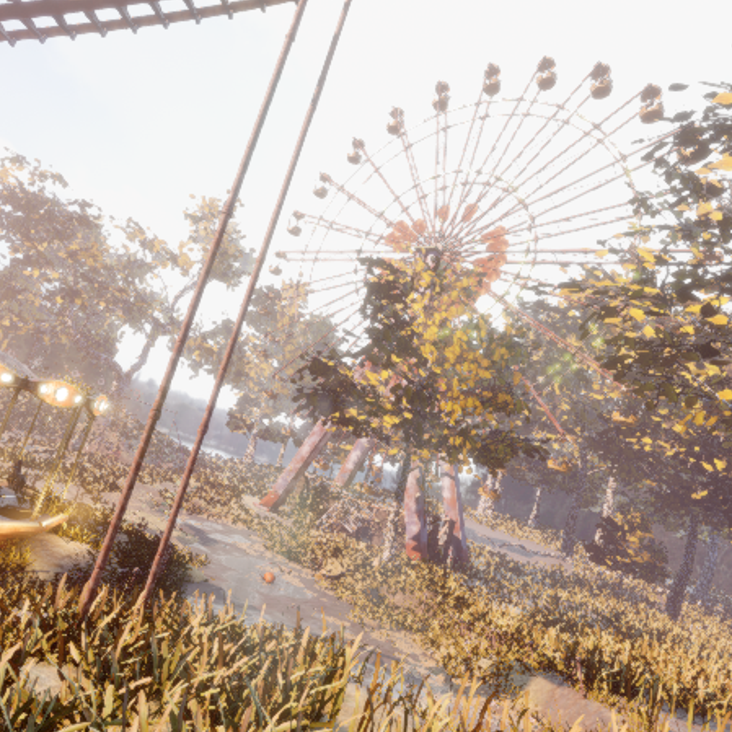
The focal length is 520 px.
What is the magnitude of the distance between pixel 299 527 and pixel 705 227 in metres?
33.4

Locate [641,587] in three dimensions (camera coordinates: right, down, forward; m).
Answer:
(32.31, 26.51, 66.32)

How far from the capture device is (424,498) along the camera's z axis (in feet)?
132

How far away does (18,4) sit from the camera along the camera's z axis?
12349mm

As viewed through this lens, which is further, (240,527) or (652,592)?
(652,592)

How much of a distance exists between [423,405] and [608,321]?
10.5m

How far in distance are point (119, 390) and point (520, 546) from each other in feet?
175

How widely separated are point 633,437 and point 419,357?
39354mm

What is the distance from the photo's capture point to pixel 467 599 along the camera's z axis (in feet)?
87.7

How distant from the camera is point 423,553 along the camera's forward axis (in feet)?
126

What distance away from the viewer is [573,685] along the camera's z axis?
52.4 ft

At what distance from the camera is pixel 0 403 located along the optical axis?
50.0 meters

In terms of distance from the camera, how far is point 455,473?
47378 millimetres

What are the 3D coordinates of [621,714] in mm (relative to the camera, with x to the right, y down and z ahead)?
(6578, 9140, 14501)

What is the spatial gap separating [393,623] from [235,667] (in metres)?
16.0

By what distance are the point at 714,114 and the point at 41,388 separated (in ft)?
114

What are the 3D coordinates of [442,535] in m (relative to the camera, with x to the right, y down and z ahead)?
(6.15, 14.27, 44.74)

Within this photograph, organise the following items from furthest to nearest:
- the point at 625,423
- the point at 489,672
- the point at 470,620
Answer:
the point at 625,423 > the point at 470,620 > the point at 489,672

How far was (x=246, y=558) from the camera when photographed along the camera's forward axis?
2619 cm

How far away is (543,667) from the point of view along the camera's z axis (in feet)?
56.4

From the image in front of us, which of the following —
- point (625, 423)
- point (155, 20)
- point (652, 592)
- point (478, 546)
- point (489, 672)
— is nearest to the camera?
point (155, 20)

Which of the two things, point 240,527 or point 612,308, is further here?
point 240,527

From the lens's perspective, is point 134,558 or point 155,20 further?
point 134,558
